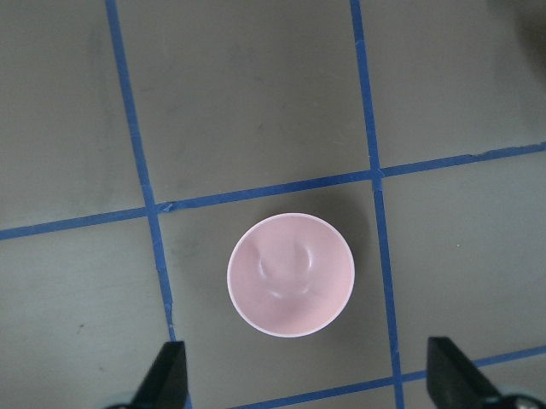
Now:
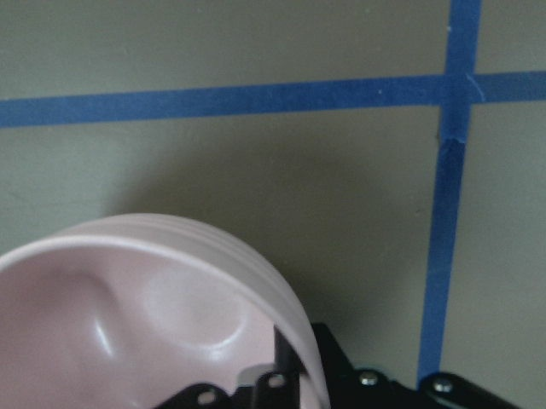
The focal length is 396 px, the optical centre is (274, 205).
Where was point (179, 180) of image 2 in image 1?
[263, 216]
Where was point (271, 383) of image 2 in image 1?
on the gripper
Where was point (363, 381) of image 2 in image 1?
on the gripper
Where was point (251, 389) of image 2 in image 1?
on the gripper
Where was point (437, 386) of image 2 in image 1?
on the gripper
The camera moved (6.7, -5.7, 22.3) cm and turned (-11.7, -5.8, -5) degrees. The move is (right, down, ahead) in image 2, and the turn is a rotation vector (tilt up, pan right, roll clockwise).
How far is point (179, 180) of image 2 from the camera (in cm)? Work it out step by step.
Match in image 1: (263, 216)
Lens distortion: small
Without the rotation = (263, 216) rotated by (11.7, 5.8, 5) degrees = (306, 135)
Shift in x = 306 - 179 = 127 px
Pixels from centre = 306 - 274 = 32 px
Depth = (focal length * move right - pixels from centre * move ahead) / shift = (396 * 6.7 - 32 * 22.3) / 127 = (2653.2 - 713.6) / 127 = 1939.6 / 127 = 15.3 cm
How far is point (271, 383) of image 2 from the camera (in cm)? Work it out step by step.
Match in image 1: it moves with the camera, so can't triangulate
Depth: about 11.2 cm
